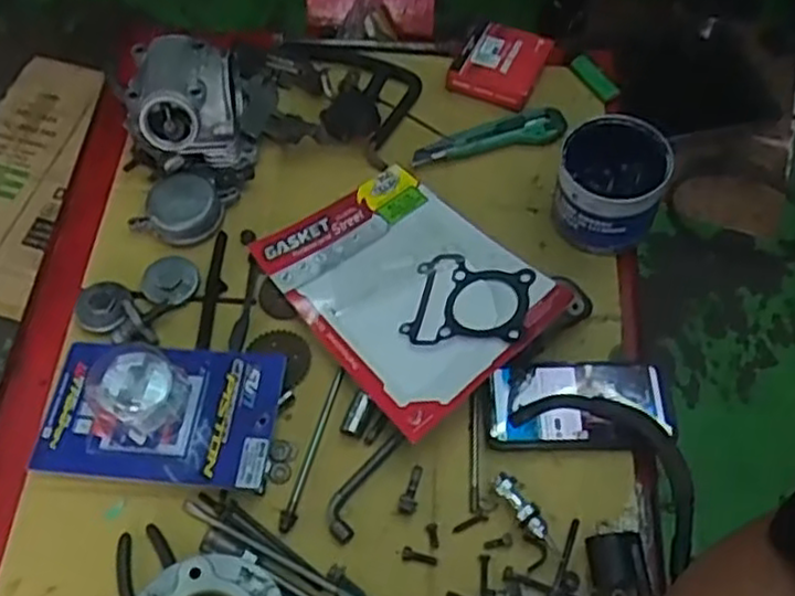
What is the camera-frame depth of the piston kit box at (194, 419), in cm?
67.9
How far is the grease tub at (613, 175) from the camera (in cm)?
76.6
